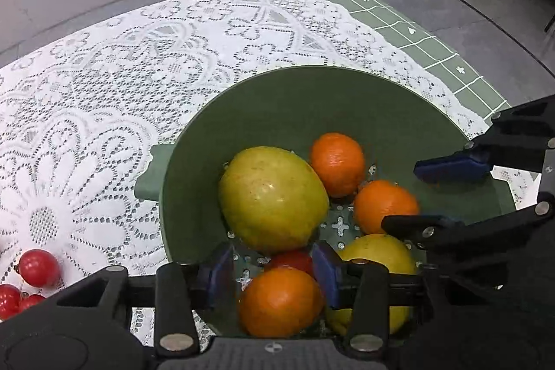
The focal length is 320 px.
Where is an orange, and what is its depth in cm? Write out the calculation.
Location: (337, 159)
Edges: (323, 135), (356, 190)
Span in the image = sqrt((356 - 323)^2 + (190 - 135)^2) = 64 px
True span: about 4.6 cm
Depth = focal length * true span / span in the image = 320 * 4.6 / 64 = 23.0 cm
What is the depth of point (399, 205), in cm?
20.1
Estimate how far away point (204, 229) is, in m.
0.18
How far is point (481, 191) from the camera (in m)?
0.18
